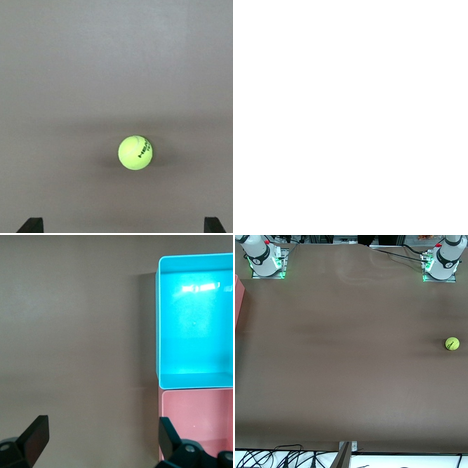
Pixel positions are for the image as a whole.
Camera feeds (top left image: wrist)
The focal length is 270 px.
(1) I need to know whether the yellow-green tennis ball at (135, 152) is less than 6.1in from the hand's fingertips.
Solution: No
